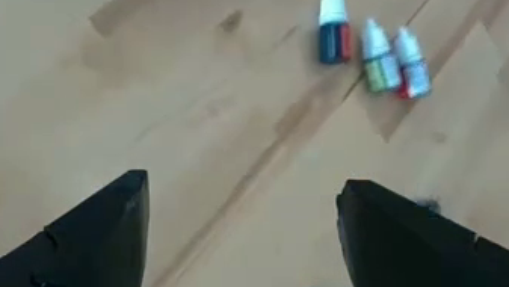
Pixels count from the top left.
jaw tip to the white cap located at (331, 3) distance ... 217 mm
